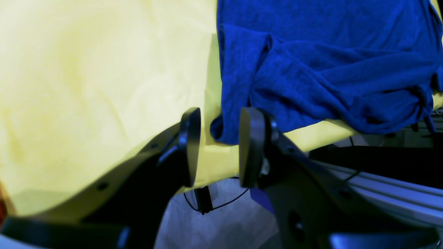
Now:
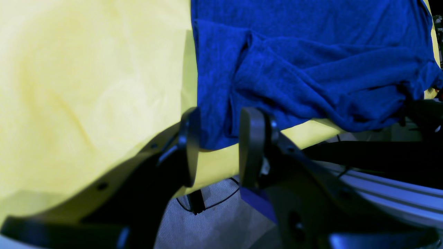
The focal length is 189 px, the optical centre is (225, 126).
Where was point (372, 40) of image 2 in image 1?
[387, 45]
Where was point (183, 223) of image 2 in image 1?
[190, 223]
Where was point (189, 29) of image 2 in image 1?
[214, 33]
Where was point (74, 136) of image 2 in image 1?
[112, 127]
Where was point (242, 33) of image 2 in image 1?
[263, 36]
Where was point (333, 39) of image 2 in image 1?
[348, 43]
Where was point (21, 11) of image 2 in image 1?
[71, 14]
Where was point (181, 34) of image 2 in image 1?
[207, 37]
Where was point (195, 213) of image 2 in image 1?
[202, 213]
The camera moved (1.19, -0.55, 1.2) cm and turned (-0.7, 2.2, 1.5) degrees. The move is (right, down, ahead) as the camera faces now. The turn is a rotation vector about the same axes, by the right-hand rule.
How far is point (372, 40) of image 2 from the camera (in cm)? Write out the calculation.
Same point in image 1: (387, 45)
Lens distortion: small
Without the rotation = (387, 45) rotated by (0.7, -2.2, -1.5) degrees = (374, 41)
Shift in x = 374 − 372 = 2 px, too small to triangulate
Estimated depth ≈ 29.6 cm
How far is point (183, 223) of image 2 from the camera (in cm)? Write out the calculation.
Same point in image 1: (190, 223)
Lens distortion: small
Without the rotation = (190, 223) rotated by (0.7, -2.2, -1.5) degrees = (185, 222)
Shift in x = 185 − 183 = 2 px, too small to triangulate
Estimated depth ≈ 101.3 cm
